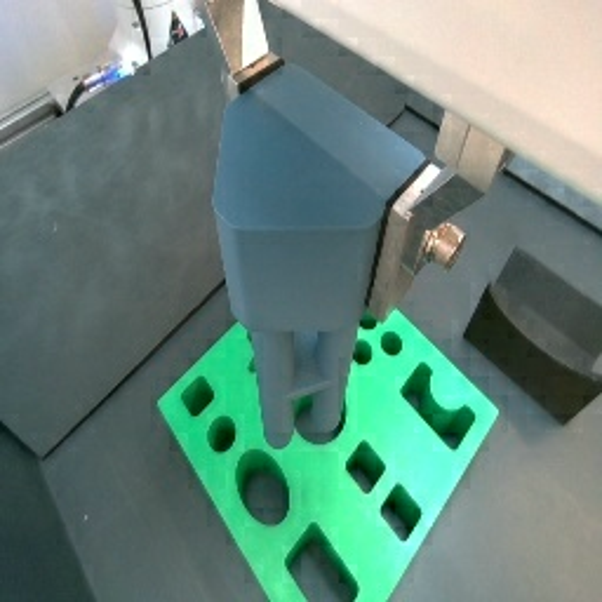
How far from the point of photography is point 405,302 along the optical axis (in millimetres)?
452

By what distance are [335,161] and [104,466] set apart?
0.365m

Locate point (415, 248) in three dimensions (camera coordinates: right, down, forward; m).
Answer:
(0.039, -0.013, 0.118)

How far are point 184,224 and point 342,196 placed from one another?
35.8 cm

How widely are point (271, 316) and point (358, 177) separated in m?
0.047

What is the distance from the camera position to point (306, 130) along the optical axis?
0.126 meters

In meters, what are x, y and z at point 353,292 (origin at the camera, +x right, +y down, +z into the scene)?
(0.020, -0.003, 0.125)

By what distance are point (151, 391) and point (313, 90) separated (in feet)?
1.133

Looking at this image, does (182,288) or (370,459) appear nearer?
(370,459)

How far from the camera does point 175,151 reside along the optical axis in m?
0.435

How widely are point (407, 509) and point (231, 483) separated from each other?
0.508ft

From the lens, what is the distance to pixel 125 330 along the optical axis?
16.14 inches

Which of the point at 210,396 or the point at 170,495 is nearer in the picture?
the point at 170,495

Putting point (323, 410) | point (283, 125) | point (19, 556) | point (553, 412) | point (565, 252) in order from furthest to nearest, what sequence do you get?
point (565, 252) > point (553, 412) > point (19, 556) > point (323, 410) > point (283, 125)

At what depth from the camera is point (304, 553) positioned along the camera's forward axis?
0.329 m

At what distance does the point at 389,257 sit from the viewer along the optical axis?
12.1 centimetres

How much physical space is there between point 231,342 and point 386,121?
394mm

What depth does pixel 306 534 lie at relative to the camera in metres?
0.306

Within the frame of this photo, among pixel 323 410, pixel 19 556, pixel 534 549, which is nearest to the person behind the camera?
pixel 323 410

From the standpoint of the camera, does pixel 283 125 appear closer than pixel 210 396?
Yes

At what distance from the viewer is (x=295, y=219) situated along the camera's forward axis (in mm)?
107

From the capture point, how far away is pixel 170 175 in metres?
0.431

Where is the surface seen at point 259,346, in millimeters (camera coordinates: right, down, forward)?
(-15, 14, 158)
